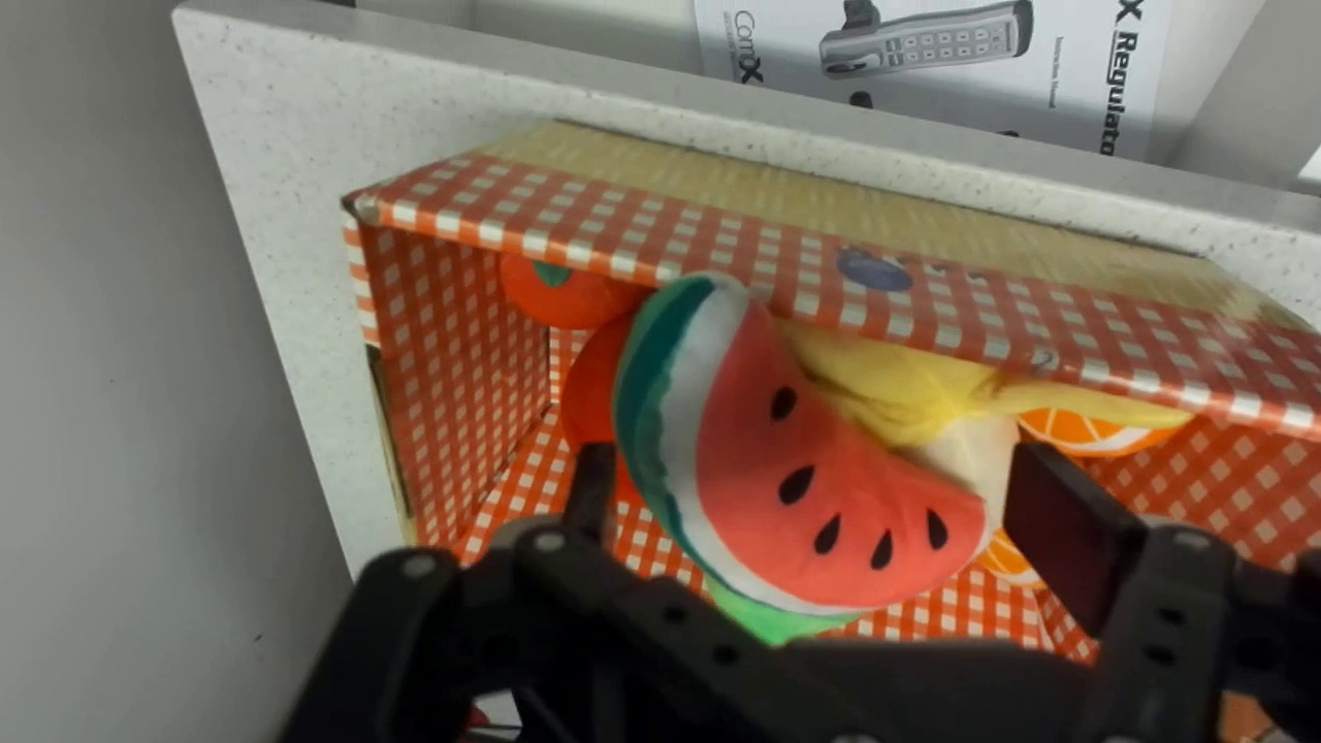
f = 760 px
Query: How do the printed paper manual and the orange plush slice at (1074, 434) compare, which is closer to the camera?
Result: The orange plush slice.
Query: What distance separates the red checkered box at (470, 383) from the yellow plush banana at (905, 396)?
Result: 0.146 metres.
